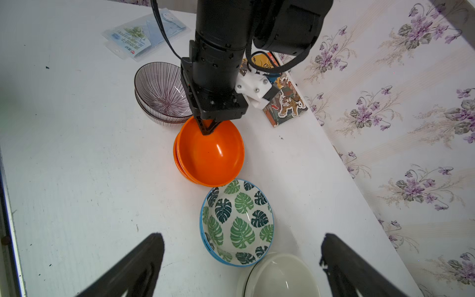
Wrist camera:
The fingertips would draw level with the leaf-print bowls @ column 236, row 221 after a forward move of 15.2 centimetres.
Compared with the fingertips, the leaf-print bowls @ column 236, row 221 sit off to the side by 0.7 centimetres to the left.
